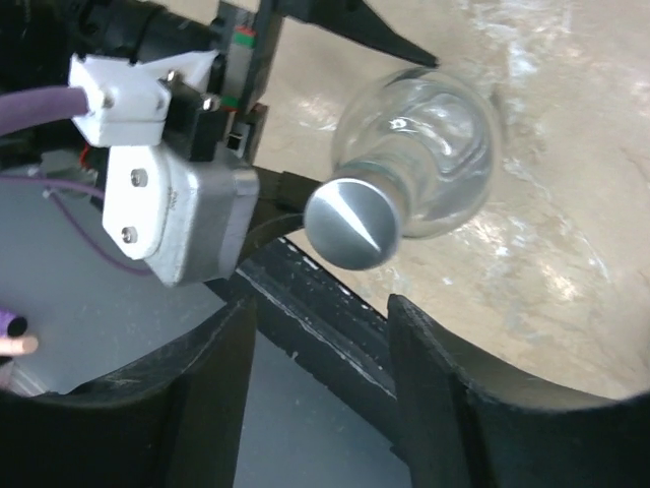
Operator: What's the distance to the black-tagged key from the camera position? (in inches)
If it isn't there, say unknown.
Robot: unknown
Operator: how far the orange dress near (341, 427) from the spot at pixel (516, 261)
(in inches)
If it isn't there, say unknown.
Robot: unknown
